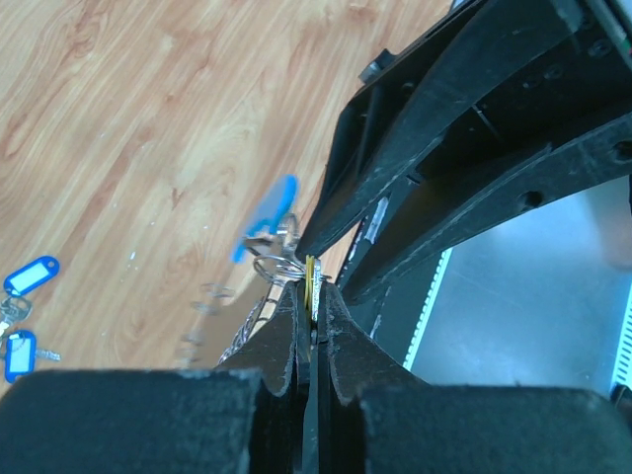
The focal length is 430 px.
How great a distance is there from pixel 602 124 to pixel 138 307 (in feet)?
1.354

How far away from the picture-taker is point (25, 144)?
41.4cm

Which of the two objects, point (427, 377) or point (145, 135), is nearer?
point (145, 135)

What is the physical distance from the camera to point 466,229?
162 mm

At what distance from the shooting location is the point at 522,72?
0.144 m

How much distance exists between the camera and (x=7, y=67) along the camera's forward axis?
0.419 meters

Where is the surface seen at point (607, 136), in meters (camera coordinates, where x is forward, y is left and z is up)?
(0.133, -0.092, 0.031)

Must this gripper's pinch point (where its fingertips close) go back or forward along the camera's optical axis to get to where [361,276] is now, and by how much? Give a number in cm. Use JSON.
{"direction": "forward", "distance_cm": 2.9}

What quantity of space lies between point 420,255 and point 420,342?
0.396 meters

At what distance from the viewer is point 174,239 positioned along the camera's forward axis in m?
0.450

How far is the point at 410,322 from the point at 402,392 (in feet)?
1.694

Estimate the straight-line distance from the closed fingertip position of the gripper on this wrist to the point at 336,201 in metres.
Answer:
0.040

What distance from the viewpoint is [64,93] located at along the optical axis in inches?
17.07

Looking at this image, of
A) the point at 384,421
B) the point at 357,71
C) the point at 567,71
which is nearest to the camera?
the point at 384,421

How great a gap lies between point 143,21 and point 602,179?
0.491 metres

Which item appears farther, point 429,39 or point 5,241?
point 5,241

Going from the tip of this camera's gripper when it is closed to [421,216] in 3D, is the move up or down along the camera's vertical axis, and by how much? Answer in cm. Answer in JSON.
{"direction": "up", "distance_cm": 2.7}

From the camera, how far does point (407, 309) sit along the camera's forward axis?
530mm

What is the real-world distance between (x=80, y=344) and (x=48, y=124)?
0.219 meters

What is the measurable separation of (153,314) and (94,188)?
0.141 metres

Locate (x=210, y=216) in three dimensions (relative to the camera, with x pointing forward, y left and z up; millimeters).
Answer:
(467, 115, 22)

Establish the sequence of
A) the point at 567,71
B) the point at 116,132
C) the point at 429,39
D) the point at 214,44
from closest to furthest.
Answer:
the point at 567,71 → the point at 429,39 → the point at 116,132 → the point at 214,44

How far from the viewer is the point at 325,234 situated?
0.533 ft

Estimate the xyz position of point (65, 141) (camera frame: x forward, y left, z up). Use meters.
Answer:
(0.427, 0.251, 0.096)

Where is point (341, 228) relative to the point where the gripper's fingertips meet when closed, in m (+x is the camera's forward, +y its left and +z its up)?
(0.013, -0.011, 0.022)

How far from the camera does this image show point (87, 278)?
41.5cm
